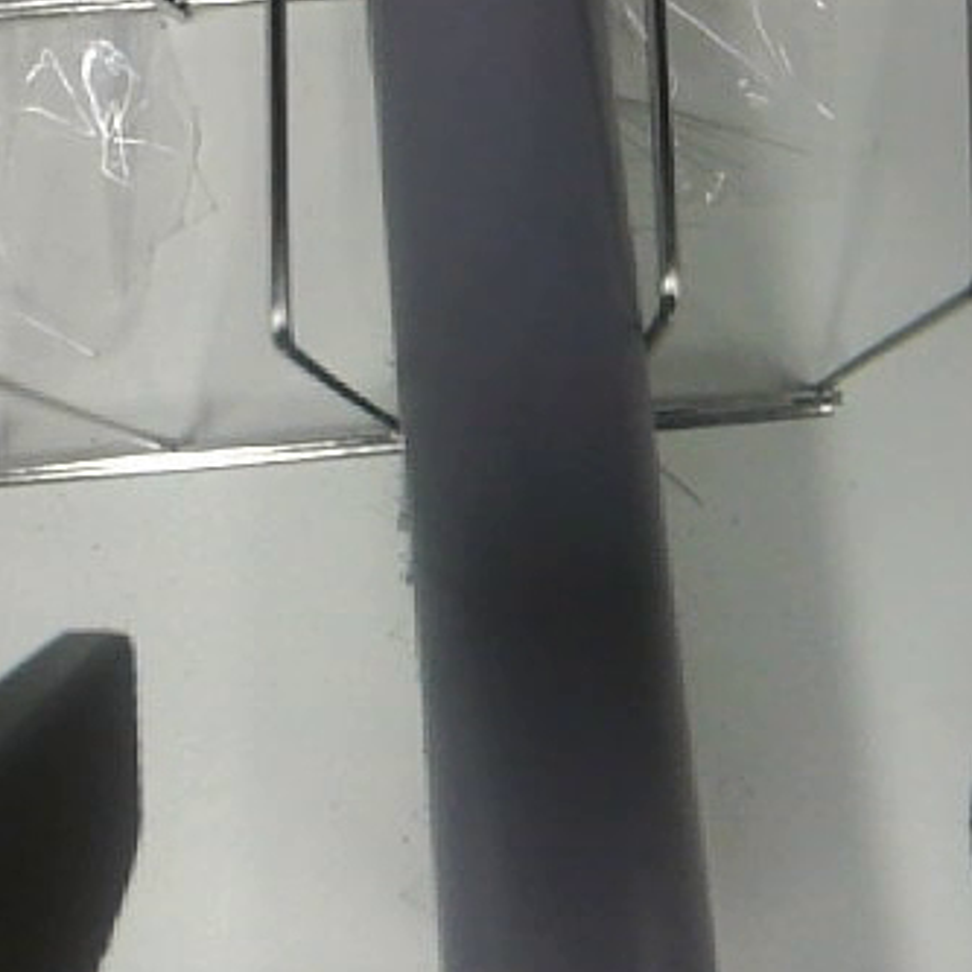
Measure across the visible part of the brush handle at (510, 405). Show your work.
Actual size: about 2.8 cm
Edge pixels: (404, 416), (648, 392)
Size in pixels = sqrt((648 - 404)^2 + (416 - 392)^2) = 245 px
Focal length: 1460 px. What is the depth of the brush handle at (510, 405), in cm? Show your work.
Depth = focal length * actual size / size in pixels = 1460 * 2.8 / 245 = 16.7 cm
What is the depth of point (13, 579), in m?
0.256
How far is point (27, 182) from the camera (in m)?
0.260
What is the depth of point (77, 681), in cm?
10.3
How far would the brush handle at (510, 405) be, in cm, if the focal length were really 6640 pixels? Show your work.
Depth = focal length * actual size / size in pixels = 6640 * 2.8 / 245 = 75.9 cm
